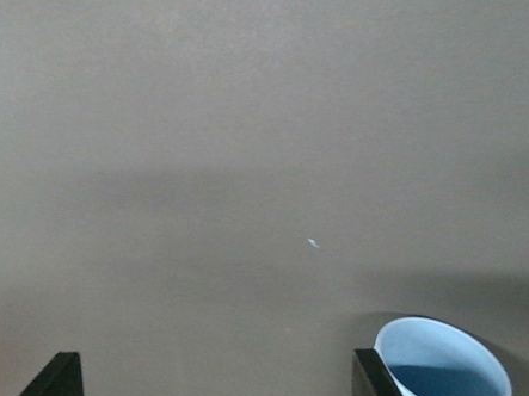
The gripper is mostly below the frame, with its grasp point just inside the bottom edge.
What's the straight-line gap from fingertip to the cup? Approx. 202 mm.
